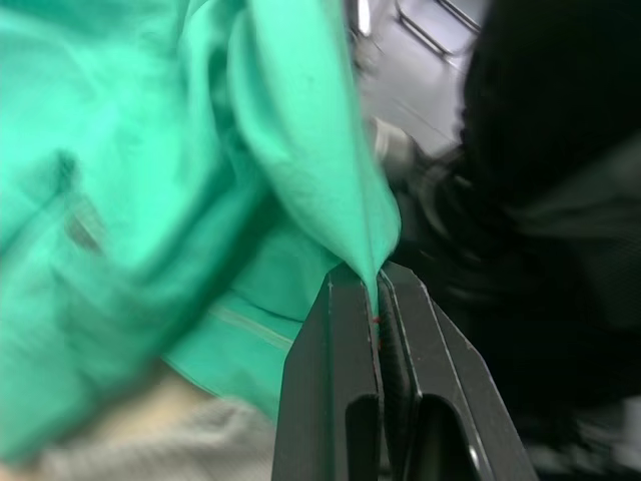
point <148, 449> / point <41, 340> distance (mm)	48
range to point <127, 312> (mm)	120
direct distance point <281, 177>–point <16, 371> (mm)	106
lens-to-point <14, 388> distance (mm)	119
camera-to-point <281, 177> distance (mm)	85
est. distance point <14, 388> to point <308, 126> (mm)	120
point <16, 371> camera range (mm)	119
